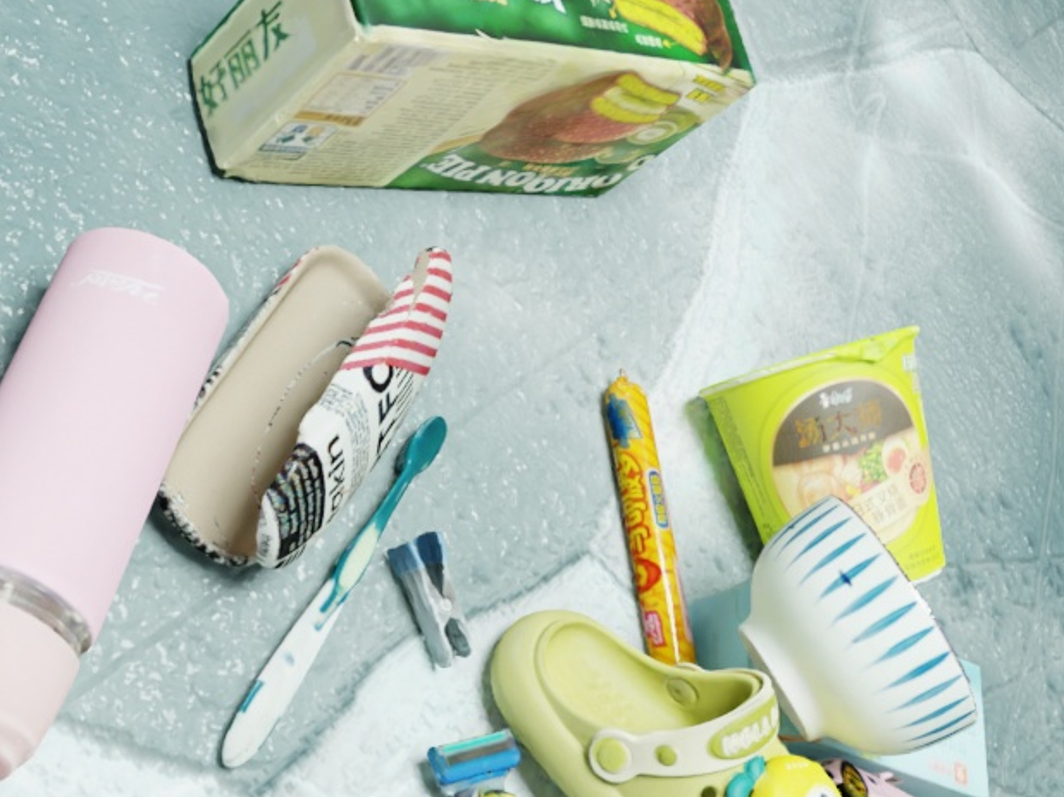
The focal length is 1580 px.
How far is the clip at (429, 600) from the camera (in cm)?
66.4
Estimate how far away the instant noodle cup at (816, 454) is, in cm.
79.5
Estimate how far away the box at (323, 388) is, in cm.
63.4
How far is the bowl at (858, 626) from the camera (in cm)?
68.3
